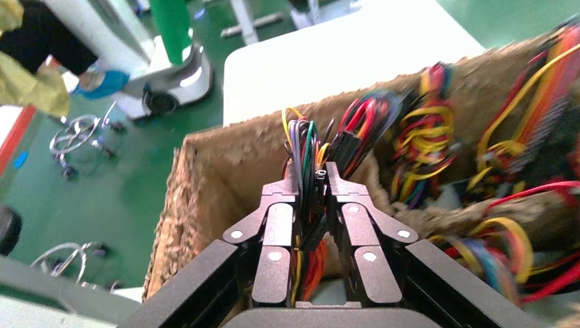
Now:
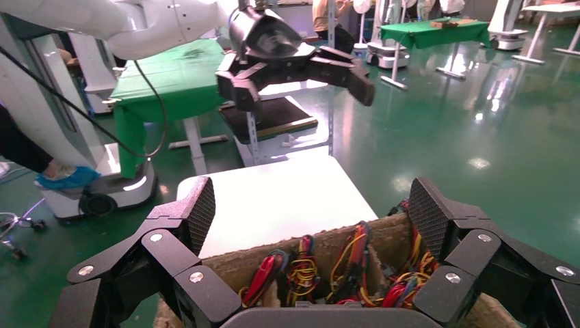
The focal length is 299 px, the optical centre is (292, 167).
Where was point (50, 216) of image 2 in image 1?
[125, 117]
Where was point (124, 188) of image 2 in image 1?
[182, 83]
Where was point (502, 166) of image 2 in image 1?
out of view
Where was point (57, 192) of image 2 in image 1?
[122, 94]
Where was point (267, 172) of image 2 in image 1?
[335, 26]
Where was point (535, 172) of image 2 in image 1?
out of view
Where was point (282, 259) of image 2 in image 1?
[389, 109]
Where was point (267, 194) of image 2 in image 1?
[336, 57]
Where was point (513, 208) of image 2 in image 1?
out of view
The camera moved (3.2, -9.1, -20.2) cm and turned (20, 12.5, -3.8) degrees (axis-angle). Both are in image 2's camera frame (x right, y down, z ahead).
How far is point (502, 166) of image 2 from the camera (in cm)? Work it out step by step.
Same point in image 1: out of view, so can't triangulate
Estimated depth ≈ 217.9 cm
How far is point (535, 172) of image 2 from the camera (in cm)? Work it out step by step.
Same point in image 1: out of view, so can't triangulate
Estimated depth ≈ 210.0 cm
